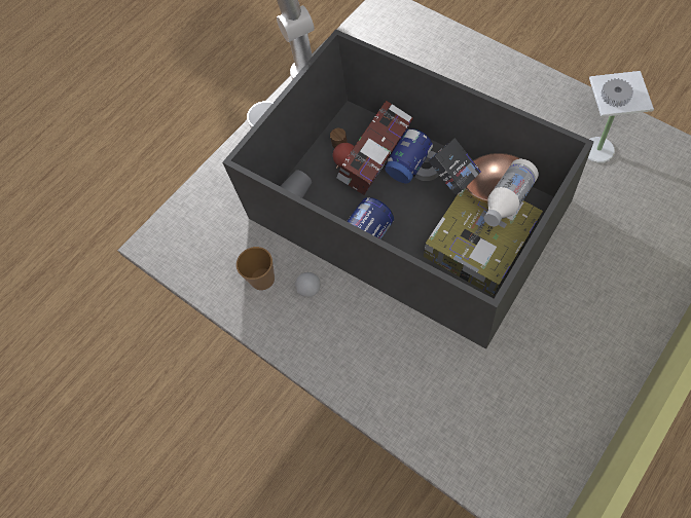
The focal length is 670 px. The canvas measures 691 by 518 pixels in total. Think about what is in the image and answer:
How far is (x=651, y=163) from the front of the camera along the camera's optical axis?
148.0cm

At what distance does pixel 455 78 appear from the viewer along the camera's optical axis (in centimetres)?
164.5

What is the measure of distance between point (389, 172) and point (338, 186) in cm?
12.5

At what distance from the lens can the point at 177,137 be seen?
9.365ft

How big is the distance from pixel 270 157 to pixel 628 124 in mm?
830

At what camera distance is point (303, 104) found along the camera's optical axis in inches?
57.88

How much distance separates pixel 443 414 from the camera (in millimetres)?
1282

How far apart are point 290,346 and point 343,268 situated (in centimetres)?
19.9

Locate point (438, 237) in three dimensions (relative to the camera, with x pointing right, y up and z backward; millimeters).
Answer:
(190, 43, -1362)

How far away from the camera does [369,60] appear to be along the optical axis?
1456 millimetres

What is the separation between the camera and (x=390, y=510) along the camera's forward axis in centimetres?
210.6

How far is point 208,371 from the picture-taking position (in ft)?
7.802

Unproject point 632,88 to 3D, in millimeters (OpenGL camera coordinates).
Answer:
(583, 346, -1330)

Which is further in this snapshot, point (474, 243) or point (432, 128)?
point (432, 128)

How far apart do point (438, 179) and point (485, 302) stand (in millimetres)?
453

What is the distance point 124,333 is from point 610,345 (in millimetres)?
1766

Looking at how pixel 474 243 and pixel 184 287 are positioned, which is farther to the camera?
pixel 184 287

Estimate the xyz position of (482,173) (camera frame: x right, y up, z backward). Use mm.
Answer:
(292, 183, -1413)

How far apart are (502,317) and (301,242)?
451mm

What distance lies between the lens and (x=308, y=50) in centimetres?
159.0
